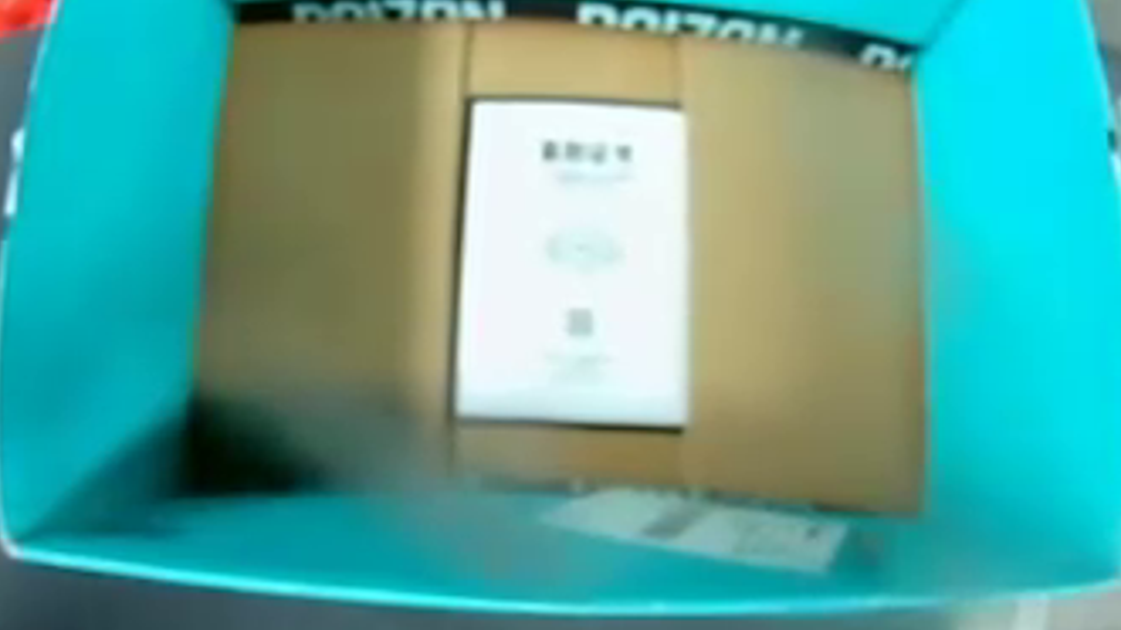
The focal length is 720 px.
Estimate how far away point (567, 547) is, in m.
0.24
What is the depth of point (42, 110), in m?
0.19
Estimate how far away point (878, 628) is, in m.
0.35
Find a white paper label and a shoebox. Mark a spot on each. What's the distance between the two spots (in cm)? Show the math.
White paper label: pixel (574, 265), depth ≈ 34.7 cm
Shoebox: pixel (567, 194), depth ≈ 34.7 cm
Gap in the image plane ≈ 3.7 cm
Depth gap = 34.7 - 34.7 = 0.0 cm
Distance = √(gap in the image plane² + depth gap²) = √(3.7² + 0.0²) = 3.7 cm
